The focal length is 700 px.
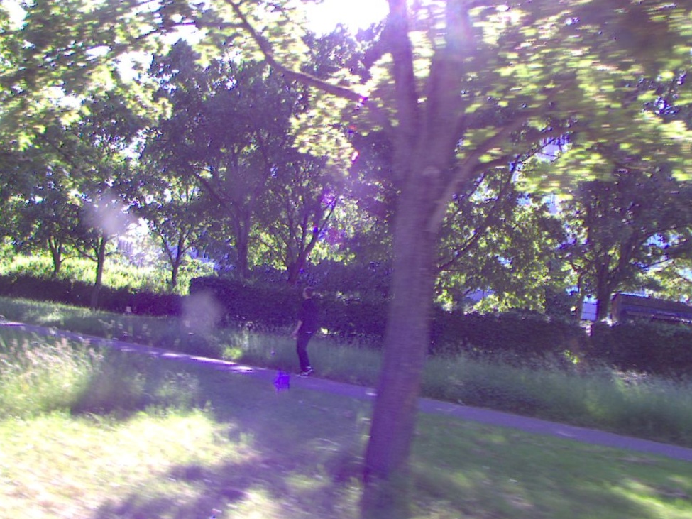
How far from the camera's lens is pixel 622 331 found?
22343 millimetres

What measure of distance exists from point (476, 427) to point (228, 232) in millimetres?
26421

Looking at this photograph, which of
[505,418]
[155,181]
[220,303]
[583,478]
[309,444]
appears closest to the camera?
[309,444]

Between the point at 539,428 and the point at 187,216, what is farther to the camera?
the point at 187,216

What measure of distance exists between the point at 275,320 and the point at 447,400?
37.9 ft

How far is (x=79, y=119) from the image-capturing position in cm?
806

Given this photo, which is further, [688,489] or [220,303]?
[220,303]

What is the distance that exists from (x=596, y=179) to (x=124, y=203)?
2559cm

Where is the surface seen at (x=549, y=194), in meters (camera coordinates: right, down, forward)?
(2.11, -0.63, 7.64)

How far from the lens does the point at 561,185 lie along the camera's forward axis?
7.50 metres

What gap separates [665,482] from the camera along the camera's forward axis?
25.8 ft

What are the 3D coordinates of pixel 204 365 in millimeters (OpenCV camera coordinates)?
(-3015, 2159, 14544)

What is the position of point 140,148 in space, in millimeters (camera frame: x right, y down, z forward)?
(-8044, -4193, 27206)

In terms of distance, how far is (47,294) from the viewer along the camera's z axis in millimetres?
37473

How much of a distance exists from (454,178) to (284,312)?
18.9 m

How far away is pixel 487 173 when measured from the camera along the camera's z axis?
6.04 m

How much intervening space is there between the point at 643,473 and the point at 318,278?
60.2m

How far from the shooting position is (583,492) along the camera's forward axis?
6983 millimetres

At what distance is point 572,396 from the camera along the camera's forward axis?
13.3m

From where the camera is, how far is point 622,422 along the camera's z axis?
12640 mm

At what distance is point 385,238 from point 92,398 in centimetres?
2647

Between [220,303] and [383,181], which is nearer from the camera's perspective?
[383,181]

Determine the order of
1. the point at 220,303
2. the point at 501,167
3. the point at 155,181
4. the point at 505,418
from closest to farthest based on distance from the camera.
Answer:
the point at 501,167, the point at 505,418, the point at 220,303, the point at 155,181
